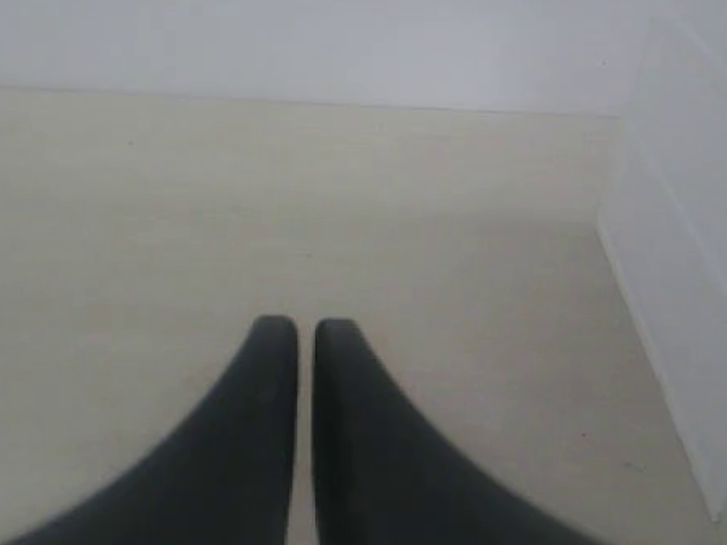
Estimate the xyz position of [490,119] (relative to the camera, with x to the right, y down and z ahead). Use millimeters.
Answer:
(90, -108, 564)

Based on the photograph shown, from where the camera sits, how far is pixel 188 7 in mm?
527

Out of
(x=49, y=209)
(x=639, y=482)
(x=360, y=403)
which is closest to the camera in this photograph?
(x=360, y=403)

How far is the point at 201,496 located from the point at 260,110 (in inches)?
20.07

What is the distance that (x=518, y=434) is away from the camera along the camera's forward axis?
331mm

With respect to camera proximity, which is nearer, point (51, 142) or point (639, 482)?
point (639, 482)

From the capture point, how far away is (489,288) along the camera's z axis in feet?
1.332

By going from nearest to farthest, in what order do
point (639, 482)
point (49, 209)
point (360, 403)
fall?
point (360, 403) → point (639, 482) → point (49, 209)

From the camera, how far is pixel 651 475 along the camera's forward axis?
0.321 m

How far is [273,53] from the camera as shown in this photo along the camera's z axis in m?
0.548

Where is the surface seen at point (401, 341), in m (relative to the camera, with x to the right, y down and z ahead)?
(0.017, 0.031, 0.370)

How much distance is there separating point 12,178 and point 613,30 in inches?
15.73

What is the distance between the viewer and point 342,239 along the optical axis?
432 mm

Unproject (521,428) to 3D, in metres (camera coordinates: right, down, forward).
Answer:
(0.063, 0.061, 0.334)

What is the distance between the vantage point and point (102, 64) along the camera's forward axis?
55.2 centimetres

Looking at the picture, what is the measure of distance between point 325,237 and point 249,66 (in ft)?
0.606

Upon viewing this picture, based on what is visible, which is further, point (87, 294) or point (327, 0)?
point (327, 0)

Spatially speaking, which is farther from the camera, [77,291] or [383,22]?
[383,22]

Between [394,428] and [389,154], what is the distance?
0.437m

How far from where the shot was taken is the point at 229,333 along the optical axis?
36.6cm

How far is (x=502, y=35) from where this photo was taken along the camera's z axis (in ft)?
1.779

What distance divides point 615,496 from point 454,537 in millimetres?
269

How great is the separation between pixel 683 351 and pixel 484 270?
0.107 metres
